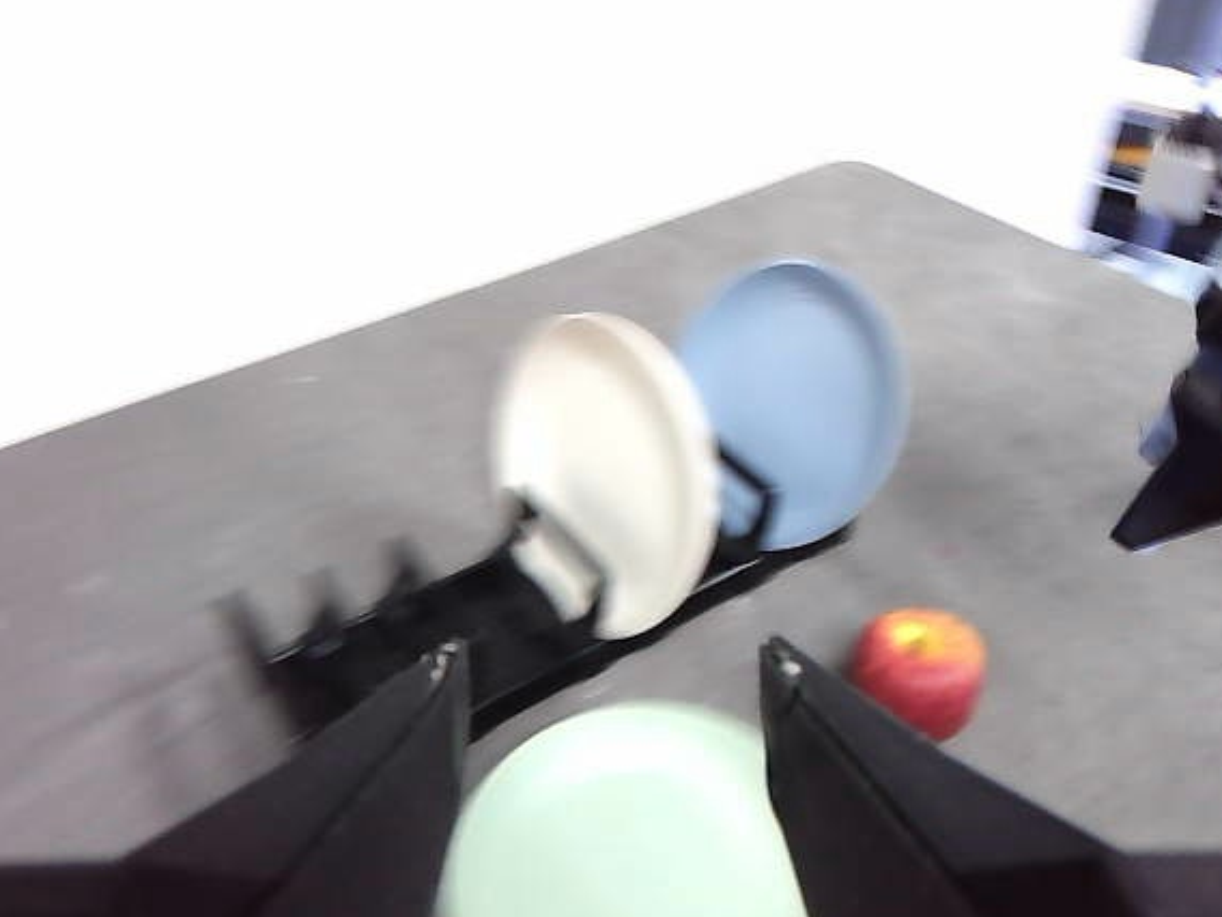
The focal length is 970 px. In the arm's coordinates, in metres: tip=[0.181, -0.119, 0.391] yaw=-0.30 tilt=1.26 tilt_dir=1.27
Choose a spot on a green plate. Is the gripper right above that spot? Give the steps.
Green plate: pixel (616, 859)
Where the gripper would land: below the picture
Error right in the picture ≈ -0.001 m
Error up in the picture ≈ 0.190 m
Picture right, in the arm's axes = (cos(yaw), sin(yaw)) = (cos(-0.30), sin(-0.30)) = (0.955, -0.296)
Picture up, in the arm's axes = (-sin(yaw), cos(yaw)) = (0.296, 0.955)
Move = error right × picture right + error up × picture up = -0.001 × (0.955, -0.296) + 0.190 × (0.296, 0.955) = (0.055, 0.182) m
Goal = tip + move = (0.181, -0.119) + (0.055, 0.182) = (0.236, 0.063) m
Length of the move = √(0.055² + 0.182²) = 0.190 m
Lined up (within 0.02 m)? 0.190 ≥ 0.02, so no
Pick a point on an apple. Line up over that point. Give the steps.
Apple: pixel (917, 657)
Where the gripper would land: below the picture
Error right in the picture ≈ 0.166 m
Error up in the picture ≈ 0.274 m
Picture right, in the arm's axes = (cos(yaw), sin(yaw)) = (cos(-0.30), sin(-0.30)) = (0.955, -0.296)
Picture up, in the arm's axes = (-sin(yaw), cos(yaw)) = (0.296, 0.955)
Move = error right × picture right + error up × picture up = 0.166 × (0.955, -0.296) + 0.274 × (0.296, 0.955) = (0.240, 0.213) m
Goal = tip + move = (0.181, -0.119) + (0.240, 0.213) = (0.421, 0.094) m
Length of the move = √(0.240² + 0.213²) = 0.321 m
Lined up already (within 0.02 m)? 0.321 ≥ 0.02, so no
